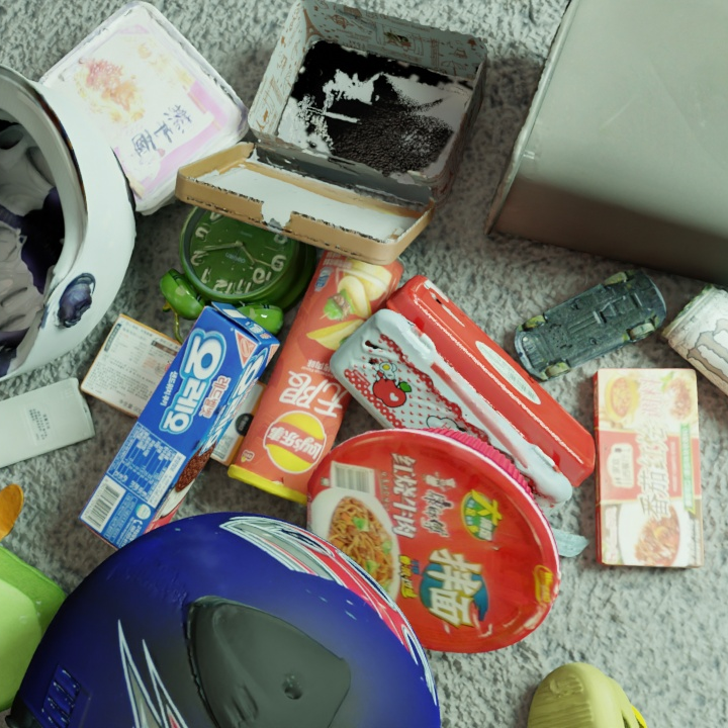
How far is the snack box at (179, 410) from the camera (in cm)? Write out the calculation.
Endpoints: (249, 318), (108, 543)
True size ≈ 21.2 cm
Apparent size = √((249 − 108)² + (543 − 318)²) = 266 px
Focal length ≈ 930 px
Depth = focal length × true size / apparent size = 930 × 21.2 / 266 = 74.1 cm
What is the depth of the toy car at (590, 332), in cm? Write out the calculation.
Endpoints: (520, 362), (660, 292)
True size ≈ 12.6 cm
Apparent size = √((660 − 520)² + (362 − 292)²) = 157 px
Depth = focal length × true size / apparent size = 930 × 12.6 / 157 = 74.6 cm
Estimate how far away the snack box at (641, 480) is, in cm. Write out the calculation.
Endpoints: (646, 369), (650, 566)
True size ≈ 15.4 cm
Apparent size = √((650 − 646)² + (566 − 369)²) = 197 px
Depth = focal length × true size / apparent size = 930 × 15.4 / 197 = 72.7 cm
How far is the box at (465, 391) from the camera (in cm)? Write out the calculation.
Endpoints: (368, 318), (564, 502)
True size ≈ 20.7 cm
Apparent size = √((564 − 368)² + (502 − 318)²) = 269 px
Depth = focal length × true size / apparent size = 930 × 20.7 / 269 = 71.6 cm
